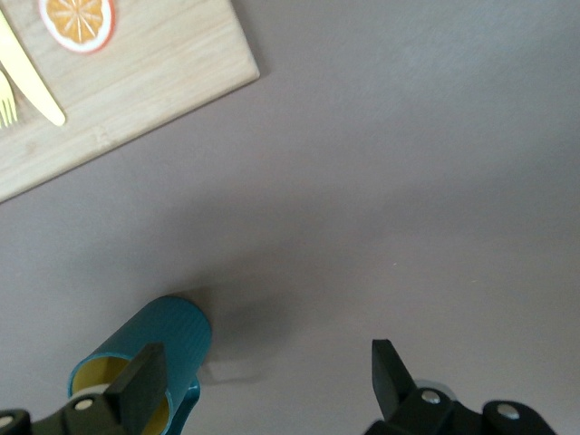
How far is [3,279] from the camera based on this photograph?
34.6cm

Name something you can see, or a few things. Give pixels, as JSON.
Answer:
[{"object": "cup", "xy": [167, 344]}]

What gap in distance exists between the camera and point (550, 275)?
290 millimetres

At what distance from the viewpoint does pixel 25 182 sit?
0.989ft

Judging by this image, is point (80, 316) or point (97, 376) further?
point (80, 316)

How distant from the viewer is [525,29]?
25.3 centimetres

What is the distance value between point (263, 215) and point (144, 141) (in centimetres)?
12.0

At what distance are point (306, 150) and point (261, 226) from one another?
7.6 centimetres

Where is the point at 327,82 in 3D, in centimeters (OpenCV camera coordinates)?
(2.8, -10.7, 27.5)

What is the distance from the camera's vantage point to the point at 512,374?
31.4 centimetres

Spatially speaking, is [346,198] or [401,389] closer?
[401,389]

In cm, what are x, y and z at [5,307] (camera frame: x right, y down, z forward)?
(-29.0, 9.0, 35.2)

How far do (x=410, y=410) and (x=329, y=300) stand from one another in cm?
21.9

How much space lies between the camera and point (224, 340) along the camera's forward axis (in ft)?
1.103

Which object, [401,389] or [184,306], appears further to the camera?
[184,306]

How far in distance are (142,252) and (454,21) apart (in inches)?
12.61

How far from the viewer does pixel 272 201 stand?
0.301 metres

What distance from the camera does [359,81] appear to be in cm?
27.2
